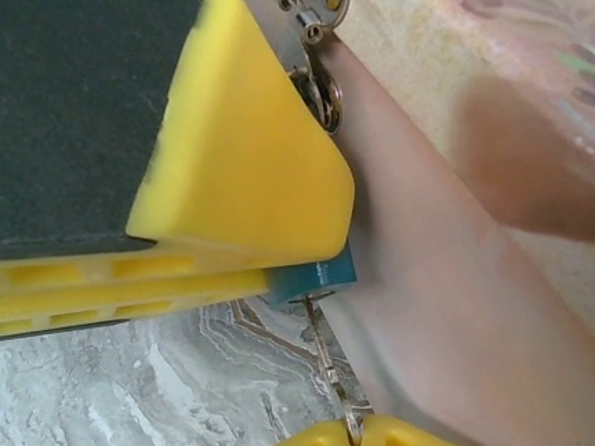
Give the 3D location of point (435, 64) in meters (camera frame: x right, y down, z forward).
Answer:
(0.017, -0.020, 0.067)

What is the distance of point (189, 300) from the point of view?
10.3cm

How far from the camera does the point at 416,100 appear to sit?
2.84 inches

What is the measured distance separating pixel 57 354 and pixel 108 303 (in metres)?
0.115

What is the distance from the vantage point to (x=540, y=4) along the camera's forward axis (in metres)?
0.067

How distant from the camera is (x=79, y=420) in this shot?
17.5 cm

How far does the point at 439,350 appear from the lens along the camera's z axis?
86mm

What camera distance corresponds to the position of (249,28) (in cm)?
6.8

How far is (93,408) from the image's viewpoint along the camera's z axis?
177 millimetres

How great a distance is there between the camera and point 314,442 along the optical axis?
0.081m

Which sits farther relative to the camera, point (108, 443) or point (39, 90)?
point (108, 443)

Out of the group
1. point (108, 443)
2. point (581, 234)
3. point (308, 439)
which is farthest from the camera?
point (108, 443)

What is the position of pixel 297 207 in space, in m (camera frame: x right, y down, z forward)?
(0.000, -0.002, 0.077)

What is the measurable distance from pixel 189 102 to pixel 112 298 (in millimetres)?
43

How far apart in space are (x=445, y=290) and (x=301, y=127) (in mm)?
32

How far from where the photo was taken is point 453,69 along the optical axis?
6.4cm

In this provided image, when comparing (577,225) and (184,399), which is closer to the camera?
(577,225)

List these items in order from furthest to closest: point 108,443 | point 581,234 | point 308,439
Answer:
point 108,443, point 308,439, point 581,234

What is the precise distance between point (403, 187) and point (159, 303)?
0.051 meters

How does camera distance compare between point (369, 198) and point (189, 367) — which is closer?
point (369, 198)

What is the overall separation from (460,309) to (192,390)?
12.1 centimetres

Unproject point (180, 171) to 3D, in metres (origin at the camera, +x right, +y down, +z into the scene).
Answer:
(-0.012, -0.005, 0.060)

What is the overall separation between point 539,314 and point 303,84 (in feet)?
0.190
